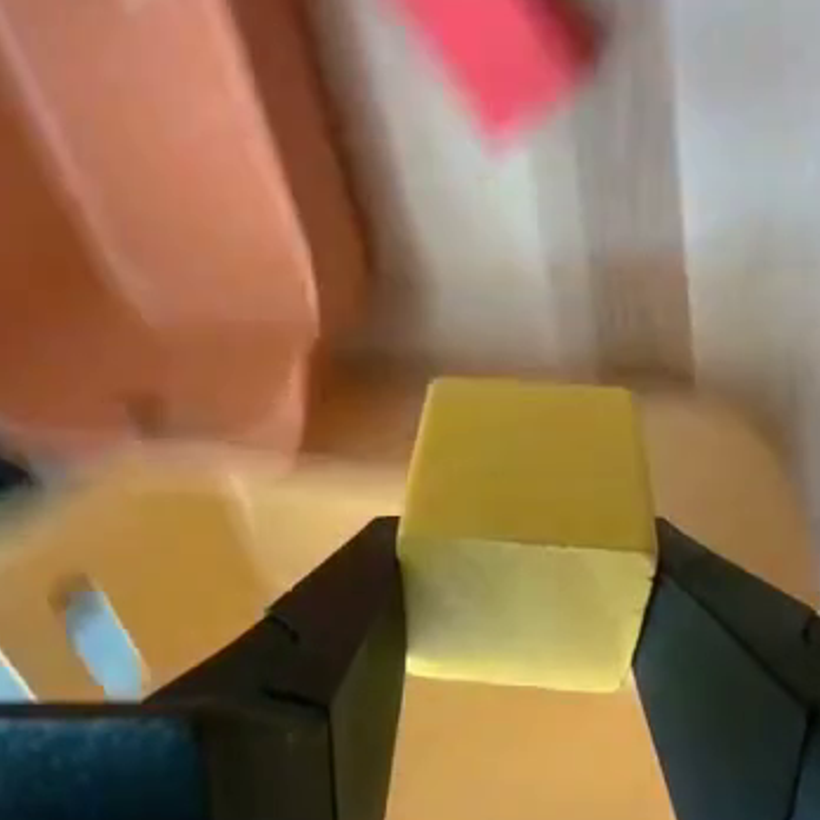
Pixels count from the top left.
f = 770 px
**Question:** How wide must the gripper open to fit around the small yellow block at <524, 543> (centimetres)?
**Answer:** The small yellow block at <524, 543>: about 2.8 cm.

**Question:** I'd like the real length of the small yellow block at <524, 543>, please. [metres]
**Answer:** Roughly 0.040 m at its longest.

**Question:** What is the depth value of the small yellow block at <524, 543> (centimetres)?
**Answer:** Maybe 8.5 cm.

